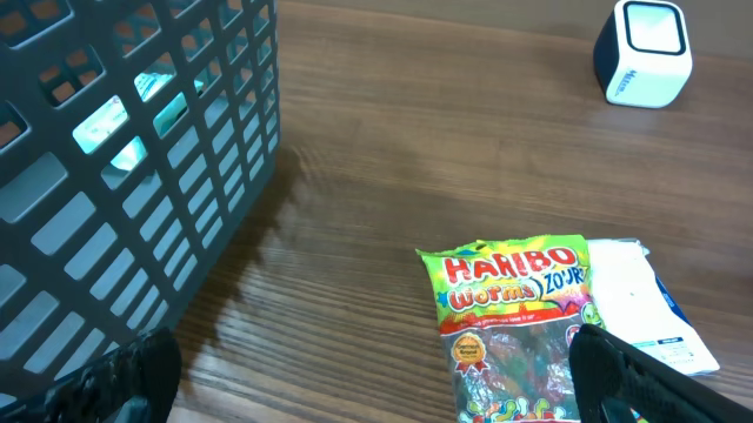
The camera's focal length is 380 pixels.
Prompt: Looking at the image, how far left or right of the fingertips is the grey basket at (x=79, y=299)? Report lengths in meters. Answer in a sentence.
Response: Lining my fingers up with the grey basket at (x=79, y=299) takes a sideways move of 0.134 meters to the left.

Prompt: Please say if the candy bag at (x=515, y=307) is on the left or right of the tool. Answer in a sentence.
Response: To line up with the candy bag at (x=515, y=307), the gripper must shift right.

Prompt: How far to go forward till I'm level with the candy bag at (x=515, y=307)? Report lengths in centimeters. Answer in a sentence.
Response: Only counting the approach direction, the candy bag at (x=515, y=307) is forward of the fingertip plane by 15.2 centimeters.

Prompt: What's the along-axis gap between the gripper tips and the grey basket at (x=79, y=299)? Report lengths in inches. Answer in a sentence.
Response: The forward offset of the grey basket at (x=79, y=299) from the gripper's fingertips along the gripper's axis is 2.6 inches.

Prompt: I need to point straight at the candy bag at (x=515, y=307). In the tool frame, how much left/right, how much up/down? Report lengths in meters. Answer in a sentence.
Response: The alignment correction needed for the candy bag at (x=515, y=307) in gripper coordinates is 0.103 meters to the right and 0.116 meters down.

